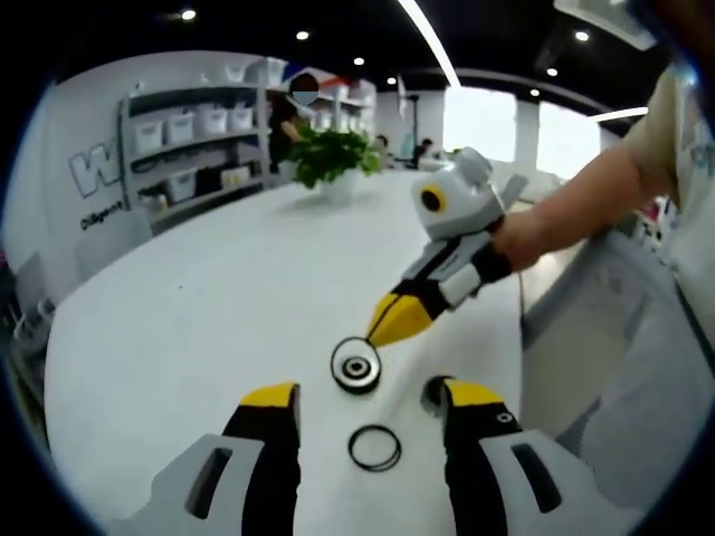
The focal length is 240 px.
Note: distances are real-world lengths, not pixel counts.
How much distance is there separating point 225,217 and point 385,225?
645 mm

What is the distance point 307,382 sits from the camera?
0.753 feet

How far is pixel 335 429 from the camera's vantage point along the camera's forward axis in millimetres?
184

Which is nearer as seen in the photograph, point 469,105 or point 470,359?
point 470,359

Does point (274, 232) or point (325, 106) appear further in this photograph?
point (325, 106)

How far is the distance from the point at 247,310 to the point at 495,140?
5.466 meters

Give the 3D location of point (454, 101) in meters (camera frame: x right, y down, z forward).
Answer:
(1.897, -3.752, 3.874)

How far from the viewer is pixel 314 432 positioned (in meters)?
0.180

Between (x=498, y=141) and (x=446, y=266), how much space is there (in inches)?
213.29

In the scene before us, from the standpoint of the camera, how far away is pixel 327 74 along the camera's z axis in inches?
114.21

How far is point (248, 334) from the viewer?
0.287m

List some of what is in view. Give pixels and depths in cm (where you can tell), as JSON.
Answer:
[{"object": "flat ring", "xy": [351, 446]}, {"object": "wheel", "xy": [355, 365], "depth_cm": 22.9}]

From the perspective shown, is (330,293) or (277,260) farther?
(277,260)

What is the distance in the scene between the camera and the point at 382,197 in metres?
0.913

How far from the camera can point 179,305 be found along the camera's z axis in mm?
334

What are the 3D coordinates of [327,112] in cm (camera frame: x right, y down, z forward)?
(-58.3, -246.8, 297.1)

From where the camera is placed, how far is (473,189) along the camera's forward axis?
18.2 centimetres

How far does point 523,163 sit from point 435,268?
546.7 centimetres
